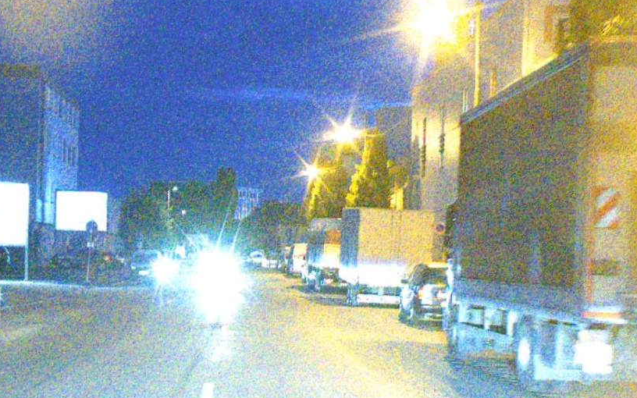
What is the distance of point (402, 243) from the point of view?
43.0 metres

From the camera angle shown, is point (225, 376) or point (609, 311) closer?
point (609, 311)

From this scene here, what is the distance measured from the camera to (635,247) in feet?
44.3

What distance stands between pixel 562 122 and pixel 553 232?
124cm

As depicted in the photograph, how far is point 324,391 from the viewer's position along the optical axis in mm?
14613

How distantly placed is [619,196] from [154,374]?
649 centimetres

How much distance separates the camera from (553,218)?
48.7 feet

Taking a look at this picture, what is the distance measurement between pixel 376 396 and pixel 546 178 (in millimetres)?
3332

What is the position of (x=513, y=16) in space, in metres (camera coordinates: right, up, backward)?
(7.64, 6.81, -49.98)

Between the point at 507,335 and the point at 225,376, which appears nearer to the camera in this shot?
the point at 225,376

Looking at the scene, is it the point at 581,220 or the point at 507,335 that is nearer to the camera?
the point at 581,220

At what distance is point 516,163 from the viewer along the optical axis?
16996 mm

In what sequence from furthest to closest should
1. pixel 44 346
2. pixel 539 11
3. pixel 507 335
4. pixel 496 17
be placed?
pixel 496 17 → pixel 539 11 → pixel 44 346 → pixel 507 335

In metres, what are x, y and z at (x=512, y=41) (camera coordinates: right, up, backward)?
(7.61, 5.86, -49.97)

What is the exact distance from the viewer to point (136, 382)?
15.3 metres

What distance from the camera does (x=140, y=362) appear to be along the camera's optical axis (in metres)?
18.3

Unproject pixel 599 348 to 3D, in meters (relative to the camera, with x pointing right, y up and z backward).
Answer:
(3.05, -1.55, -13.74)

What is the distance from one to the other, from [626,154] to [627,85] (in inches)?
28.3

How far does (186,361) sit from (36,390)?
13.8ft

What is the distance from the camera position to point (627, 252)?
13548mm

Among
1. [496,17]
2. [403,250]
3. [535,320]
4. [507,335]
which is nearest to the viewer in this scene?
[535,320]

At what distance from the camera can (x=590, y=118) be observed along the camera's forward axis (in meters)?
13.5

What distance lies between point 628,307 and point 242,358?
733cm
